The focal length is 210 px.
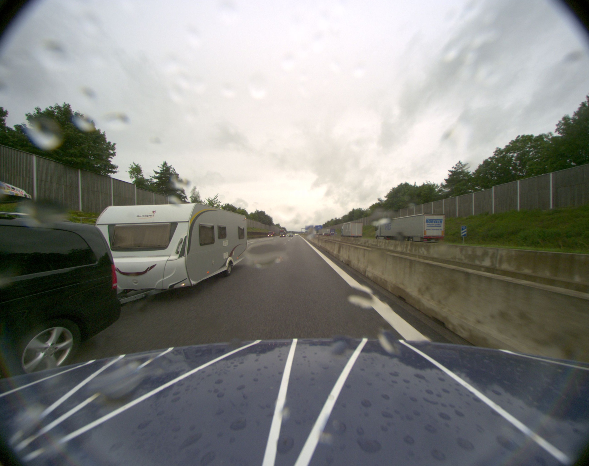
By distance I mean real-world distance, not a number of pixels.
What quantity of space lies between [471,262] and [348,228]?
42218mm

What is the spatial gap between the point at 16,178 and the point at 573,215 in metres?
56.1

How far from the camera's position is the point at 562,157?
27670 mm

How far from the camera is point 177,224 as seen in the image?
5.12 m

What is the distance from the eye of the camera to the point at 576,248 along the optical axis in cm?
1925

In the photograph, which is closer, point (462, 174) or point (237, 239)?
point (237, 239)

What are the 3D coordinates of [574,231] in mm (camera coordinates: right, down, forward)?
(28185, -344, 20884)

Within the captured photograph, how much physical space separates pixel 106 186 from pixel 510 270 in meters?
37.7

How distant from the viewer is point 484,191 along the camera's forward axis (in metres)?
37.5

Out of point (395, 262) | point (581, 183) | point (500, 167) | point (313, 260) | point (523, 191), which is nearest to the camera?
point (395, 262)

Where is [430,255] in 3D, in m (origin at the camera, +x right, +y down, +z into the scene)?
(6.49, 0.97, 9.97)

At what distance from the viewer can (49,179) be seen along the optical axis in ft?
67.5

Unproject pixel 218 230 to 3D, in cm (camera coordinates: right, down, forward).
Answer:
(-252, -17, 670)

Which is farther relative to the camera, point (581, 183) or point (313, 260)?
point (581, 183)

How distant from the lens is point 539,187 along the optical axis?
2886cm

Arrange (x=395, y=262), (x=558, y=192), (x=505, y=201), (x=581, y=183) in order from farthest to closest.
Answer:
(x=505, y=201)
(x=558, y=192)
(x=581, y=183)
(x=395, y=262)

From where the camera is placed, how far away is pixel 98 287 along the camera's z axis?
9.37 feet

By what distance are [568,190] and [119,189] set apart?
58553 mm

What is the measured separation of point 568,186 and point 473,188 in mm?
16559

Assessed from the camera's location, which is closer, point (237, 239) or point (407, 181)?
point (237, 239)

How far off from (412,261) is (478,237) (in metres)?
28.4

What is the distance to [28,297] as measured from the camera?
7.10 ft

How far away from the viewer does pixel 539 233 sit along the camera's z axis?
23.3 metres
